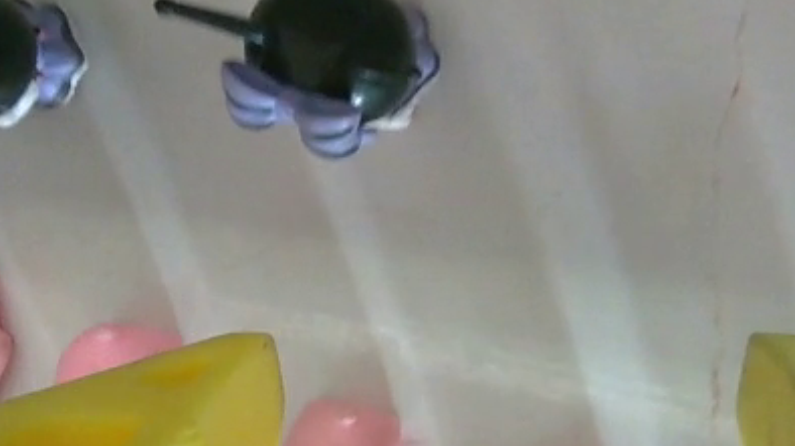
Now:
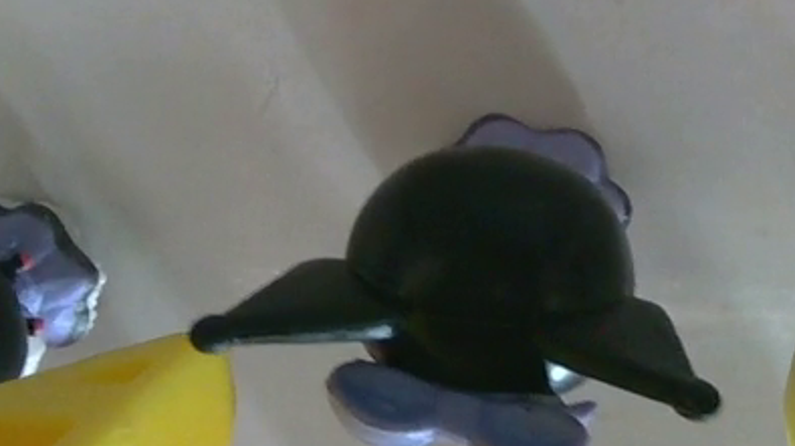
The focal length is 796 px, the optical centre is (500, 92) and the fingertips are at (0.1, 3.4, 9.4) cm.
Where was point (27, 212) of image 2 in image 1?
[46, 9]
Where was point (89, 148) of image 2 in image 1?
out of view
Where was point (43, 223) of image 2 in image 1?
[56, 16]
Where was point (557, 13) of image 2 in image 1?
out of view
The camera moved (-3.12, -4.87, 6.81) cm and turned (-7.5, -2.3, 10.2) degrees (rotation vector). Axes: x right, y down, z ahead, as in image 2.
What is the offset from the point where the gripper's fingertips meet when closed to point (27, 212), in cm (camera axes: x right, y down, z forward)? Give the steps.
Same point in image 1: (46, 9)
Lens distortion: small
With the camera's turn undone = (46, 9) rotated by (7.5, 2.3, -10.2) degrees = (64, -15)
Disparity in y = -15 - 212 = -227 px
Pixels from centre = -15 - 92 = -107 px
Depth = (focal length × move down - pixels from centre × move ahead) / disparity = (796 × (-4.87) - (-107) × 6.81) / (-227) = (-3876.52 - (-728.67)) / (-227) = -3147.85 / (-227) = 13.9 cm
Right of the camera = (x - centre x) × depth / focal length = (27 - 500) × 13.9 / 796 = -8.3 cm
Down from the camera = (y - centre y) × depth / focal length = (212 - 92) × 13.9 / 796 = 2.1 cm
From the fingertips = (right, down, depth) - fingertips = (-8.3, 2.1, 13.9) - (0.1, 3.4, 9.4) = (-8.4, -1.3, 4.5) cm
Between the fingers? no
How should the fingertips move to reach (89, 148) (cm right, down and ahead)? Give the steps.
Same point in image 1: out of view, so can't triangulate
Estimated depth ≈ 14.0 cm
Right of the camera = (x - centre x) × depth / focal length = (89 - 500) × 14.0 / 796 = -7.2 cm
Down from the camera = (y - centre y) × depth / focal length = (148 - 92) × 14.0 / 796 = 1.0 cm
From the fingertips = (right, down, depth) - fingertips = (-7.2, 1.0, 14.0) - (0.1, 3.4, 9.4) = (-7.3, -2.4, 4.6) cm
Between the fingers? no
